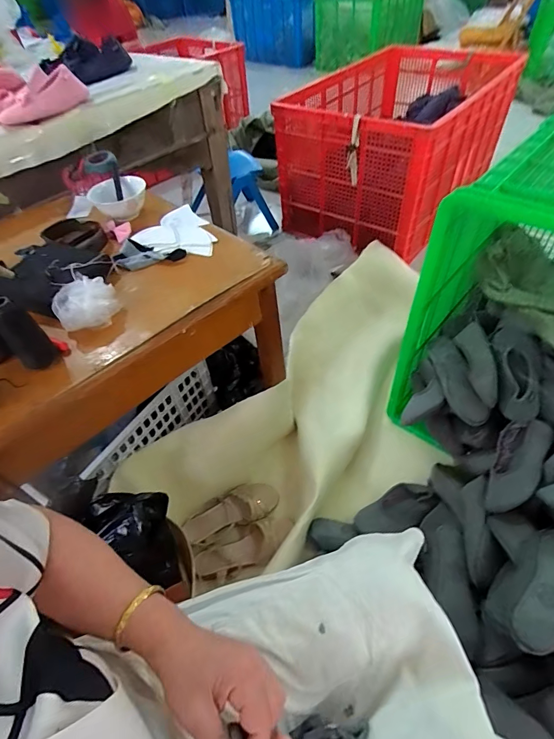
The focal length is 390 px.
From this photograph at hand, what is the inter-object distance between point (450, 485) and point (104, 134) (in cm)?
121.4

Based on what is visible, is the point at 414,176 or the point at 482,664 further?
the point at 414,176

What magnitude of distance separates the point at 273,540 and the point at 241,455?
8.37 inches

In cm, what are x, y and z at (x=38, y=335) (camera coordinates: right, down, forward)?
(-35.0, -5.0, 56.8)

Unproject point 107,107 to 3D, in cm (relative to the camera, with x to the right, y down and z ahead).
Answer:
(-44.5, -68.5, 101.5)

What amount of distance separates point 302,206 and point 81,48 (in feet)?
3.05

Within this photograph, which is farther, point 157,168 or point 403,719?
point 157,168

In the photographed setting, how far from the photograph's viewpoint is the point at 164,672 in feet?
1.08

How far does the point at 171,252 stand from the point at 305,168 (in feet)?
3.65

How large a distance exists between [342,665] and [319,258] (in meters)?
1.36

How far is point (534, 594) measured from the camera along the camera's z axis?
621 mm

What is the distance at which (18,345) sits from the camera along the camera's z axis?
0.57 metres

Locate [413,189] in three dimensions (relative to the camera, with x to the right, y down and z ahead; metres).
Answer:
(0.477, -0.631, 1.358)

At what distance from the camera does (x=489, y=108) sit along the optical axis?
148.9 centimetres

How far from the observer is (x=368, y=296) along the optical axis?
1.39 meters

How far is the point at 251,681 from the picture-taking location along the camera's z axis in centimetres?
31.7

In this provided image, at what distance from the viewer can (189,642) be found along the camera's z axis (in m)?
0.34

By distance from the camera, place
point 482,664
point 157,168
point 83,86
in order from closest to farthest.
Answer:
point 482,664 < point 83,86 < point 157,168

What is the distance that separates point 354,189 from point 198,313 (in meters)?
1.12

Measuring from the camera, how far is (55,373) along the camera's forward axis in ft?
1.84

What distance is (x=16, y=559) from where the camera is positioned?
0.33 metres

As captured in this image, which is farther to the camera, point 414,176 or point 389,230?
point 389,230

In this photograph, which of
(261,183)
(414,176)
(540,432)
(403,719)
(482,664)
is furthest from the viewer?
(261,183)
